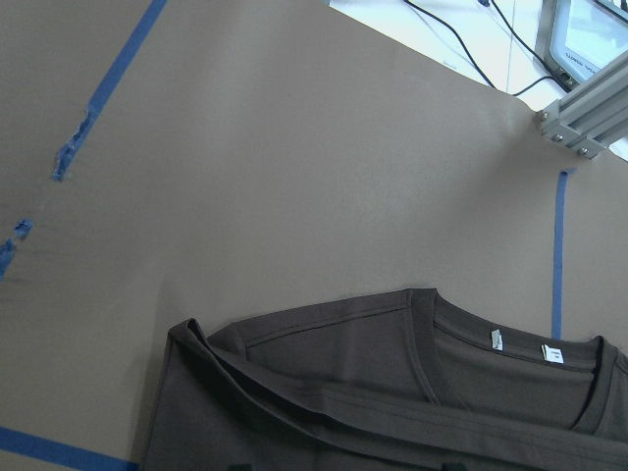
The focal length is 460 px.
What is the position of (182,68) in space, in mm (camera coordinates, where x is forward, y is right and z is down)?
(348, -101, -130)

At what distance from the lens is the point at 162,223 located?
0.993 feet

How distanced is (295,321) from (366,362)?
2.27 inches

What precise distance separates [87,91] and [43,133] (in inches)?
1.72

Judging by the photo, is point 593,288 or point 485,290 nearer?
point 485,290

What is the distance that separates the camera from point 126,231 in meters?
0.292

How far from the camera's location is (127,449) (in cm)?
25.3

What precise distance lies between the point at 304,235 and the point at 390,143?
12.2cm

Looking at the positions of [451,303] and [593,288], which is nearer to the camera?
[451,303]

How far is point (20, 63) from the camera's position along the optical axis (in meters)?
0.306

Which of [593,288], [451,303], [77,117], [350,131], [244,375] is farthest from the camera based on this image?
[593,288]

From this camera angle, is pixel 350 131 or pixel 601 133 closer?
pixel 350 131

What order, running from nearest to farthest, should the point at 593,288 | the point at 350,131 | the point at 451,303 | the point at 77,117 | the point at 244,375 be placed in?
the point at 244,375 → the point at 77,117 → the point at 451,303 → the point at 350,131 → the point at 593,288

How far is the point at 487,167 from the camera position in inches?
16.70

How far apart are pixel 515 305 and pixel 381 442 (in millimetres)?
167

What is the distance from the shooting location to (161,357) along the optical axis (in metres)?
0.275

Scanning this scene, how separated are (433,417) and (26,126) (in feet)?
1.095

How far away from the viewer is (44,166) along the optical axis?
11.37 inches

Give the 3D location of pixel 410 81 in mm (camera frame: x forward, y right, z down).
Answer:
(428, 90, -147)

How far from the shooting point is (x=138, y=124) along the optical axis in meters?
0.320

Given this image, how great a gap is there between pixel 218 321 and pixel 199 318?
0.039 feet

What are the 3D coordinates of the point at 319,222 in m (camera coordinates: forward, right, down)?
(0.344, 0.004, -0.012)

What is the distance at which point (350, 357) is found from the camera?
31.4cm
